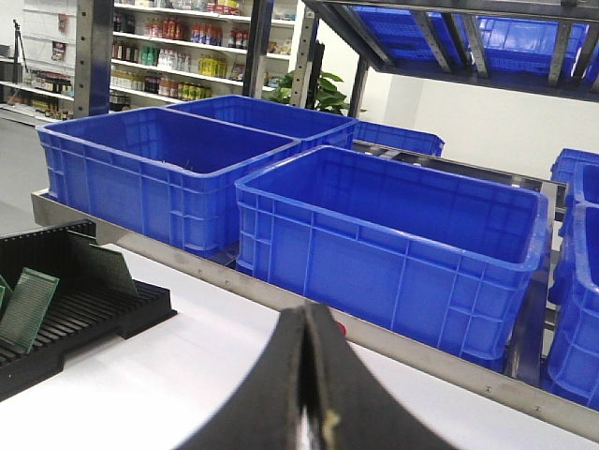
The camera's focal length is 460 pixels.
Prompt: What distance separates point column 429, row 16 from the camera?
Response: I'd say 169.3 cm.

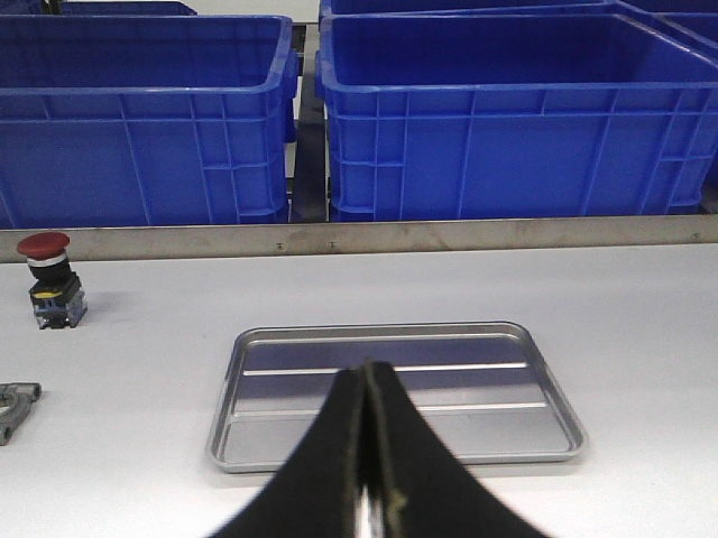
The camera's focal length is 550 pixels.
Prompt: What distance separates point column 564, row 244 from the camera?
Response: I'd say 61.6 cm.

